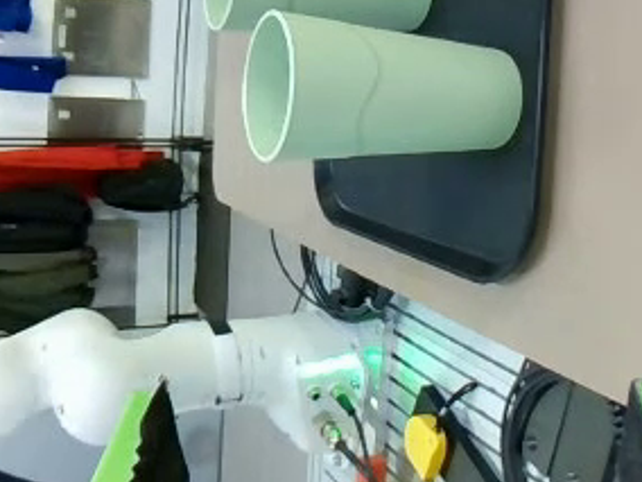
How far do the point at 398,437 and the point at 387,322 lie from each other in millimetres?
140

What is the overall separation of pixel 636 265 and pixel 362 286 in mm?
596

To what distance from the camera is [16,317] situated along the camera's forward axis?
404.3cm

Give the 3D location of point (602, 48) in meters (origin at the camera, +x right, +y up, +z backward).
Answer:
(0.156, 0.106, -0.427)

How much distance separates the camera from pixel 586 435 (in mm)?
644

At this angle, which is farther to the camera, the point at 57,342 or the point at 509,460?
the point at 57,342

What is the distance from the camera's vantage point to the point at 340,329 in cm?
102.8

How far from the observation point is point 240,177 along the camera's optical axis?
104.5 centimetres

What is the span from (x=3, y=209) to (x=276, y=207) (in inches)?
134.72

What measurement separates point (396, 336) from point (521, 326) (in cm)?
46.1

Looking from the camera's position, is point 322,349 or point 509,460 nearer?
point 509,460

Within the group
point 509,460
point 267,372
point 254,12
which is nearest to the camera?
point 254,12

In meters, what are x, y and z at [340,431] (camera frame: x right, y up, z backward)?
(0.022, -0.234, -0.989)

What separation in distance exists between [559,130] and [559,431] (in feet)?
1.039

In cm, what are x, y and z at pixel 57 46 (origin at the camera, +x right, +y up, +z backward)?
(-139.1, 99.5, -404.9)

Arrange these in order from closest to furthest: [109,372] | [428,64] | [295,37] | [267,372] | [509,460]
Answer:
[295,37] < [428,64] < [509,460] < [109,372] < [267,372]

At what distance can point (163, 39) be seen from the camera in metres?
4.240

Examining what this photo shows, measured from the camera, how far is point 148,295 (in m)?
4.475

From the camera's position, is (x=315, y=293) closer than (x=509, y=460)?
No

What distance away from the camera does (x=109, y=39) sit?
4.140 metres

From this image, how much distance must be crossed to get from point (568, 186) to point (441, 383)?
45.6 cm

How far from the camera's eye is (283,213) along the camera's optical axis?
2.946ft

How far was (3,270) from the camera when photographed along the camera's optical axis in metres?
3.964
